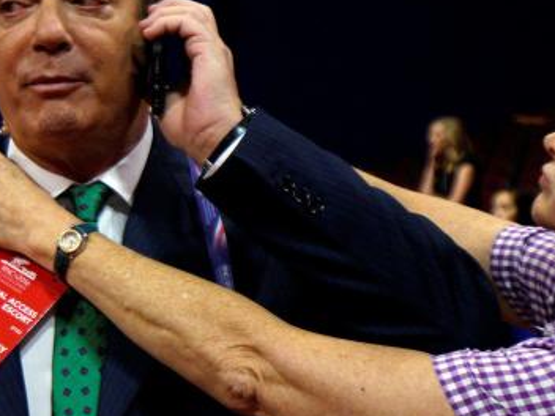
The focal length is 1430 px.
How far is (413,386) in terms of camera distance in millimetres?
1196

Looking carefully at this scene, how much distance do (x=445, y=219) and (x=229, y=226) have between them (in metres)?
0.39

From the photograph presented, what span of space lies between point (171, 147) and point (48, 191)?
15 centimetres

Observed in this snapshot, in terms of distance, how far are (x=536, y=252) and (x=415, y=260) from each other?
281mm

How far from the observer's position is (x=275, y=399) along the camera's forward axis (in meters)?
1.20

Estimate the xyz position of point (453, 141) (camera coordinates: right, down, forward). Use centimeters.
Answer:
(78, -30, 673)

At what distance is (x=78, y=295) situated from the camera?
1342mm

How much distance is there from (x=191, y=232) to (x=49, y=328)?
0.18 meters

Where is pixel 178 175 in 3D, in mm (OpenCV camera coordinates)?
(-101, -33, 1475)

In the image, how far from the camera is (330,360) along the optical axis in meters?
1.20

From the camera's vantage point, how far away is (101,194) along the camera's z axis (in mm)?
1424

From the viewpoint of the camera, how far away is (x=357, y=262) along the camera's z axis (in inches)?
50.6

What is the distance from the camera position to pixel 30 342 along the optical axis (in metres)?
1.33

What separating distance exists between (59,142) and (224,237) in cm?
19

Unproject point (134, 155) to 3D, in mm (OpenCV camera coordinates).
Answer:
(-144, -54, 1446)

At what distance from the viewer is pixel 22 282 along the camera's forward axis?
1322 mm

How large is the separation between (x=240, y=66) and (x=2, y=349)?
25.1 ft

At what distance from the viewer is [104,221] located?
1.43 m
